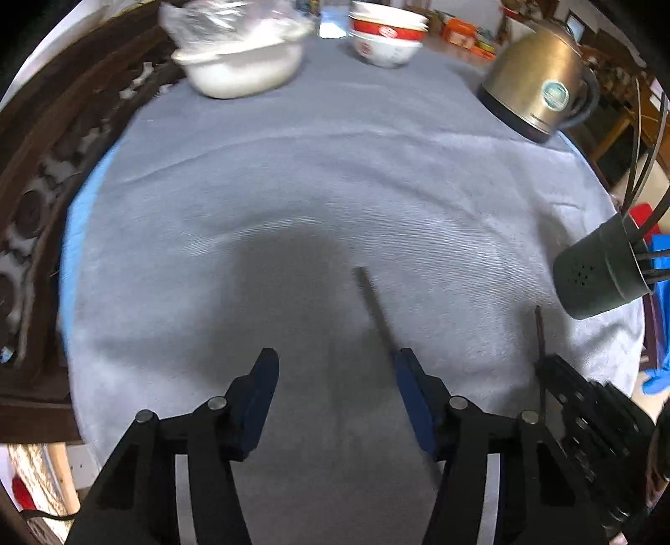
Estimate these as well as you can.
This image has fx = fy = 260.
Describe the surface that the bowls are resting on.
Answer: A table covered with grey cloth
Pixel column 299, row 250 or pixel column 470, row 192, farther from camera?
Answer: Pixel column 470, row 192.
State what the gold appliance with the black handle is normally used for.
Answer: Boiling water
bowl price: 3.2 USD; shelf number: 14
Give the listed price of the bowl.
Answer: The bowl's listed price is 3.2 USD.
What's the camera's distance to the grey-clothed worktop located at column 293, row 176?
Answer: 7.8 in.
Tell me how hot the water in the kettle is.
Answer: I can't tell the temperature of any water in the kettle from a photo.
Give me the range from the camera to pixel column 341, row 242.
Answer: 7.1 in.
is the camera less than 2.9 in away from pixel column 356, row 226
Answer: No.
